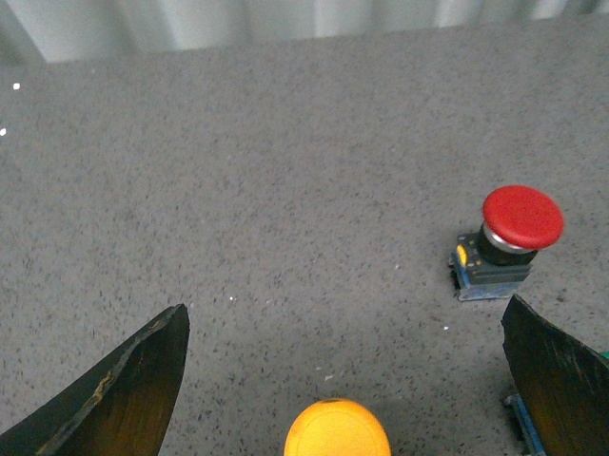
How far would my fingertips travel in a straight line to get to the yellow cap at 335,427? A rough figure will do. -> 6 centimetres
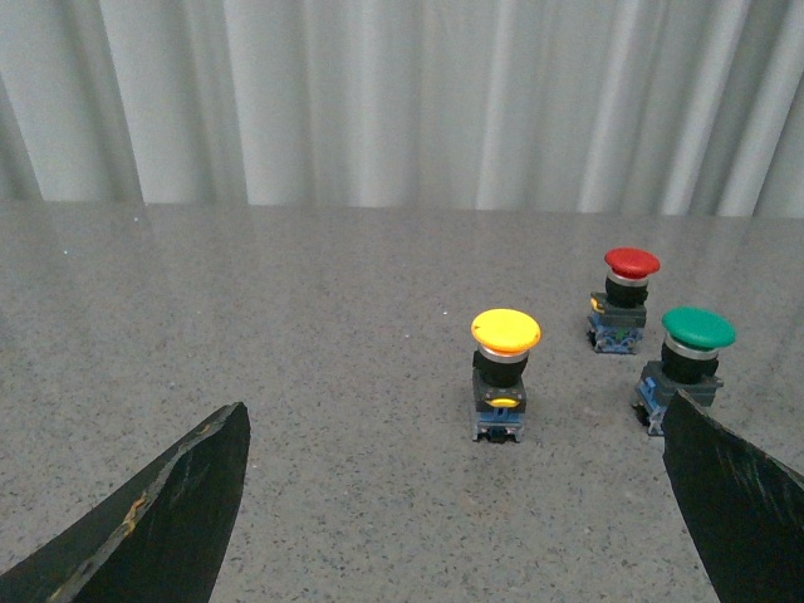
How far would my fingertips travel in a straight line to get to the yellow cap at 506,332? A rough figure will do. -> 19 centimetres
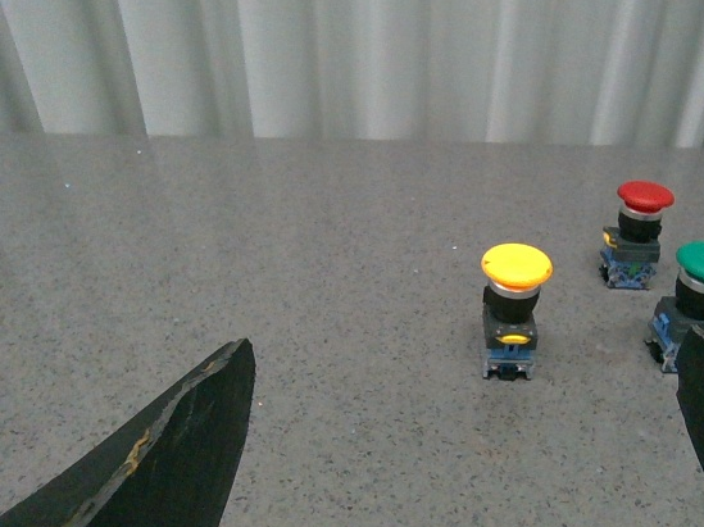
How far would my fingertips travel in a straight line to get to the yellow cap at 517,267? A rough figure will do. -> 19 centimetres
